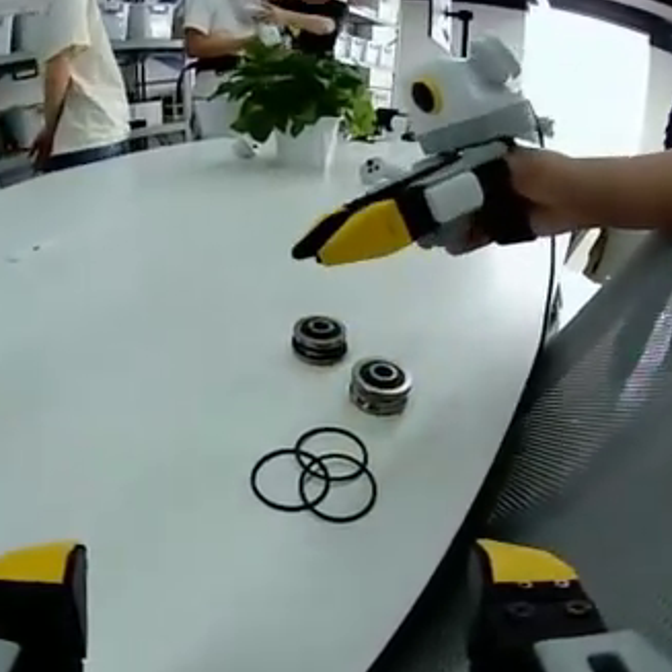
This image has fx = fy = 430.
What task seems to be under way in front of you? Black rubber rings seem to be getting fitted onto or taken off round metal parts.
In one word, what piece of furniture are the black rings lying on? Table
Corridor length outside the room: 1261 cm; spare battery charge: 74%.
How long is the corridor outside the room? 1261 cm
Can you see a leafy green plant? Yes, there is a leafy green plant in a white pot.
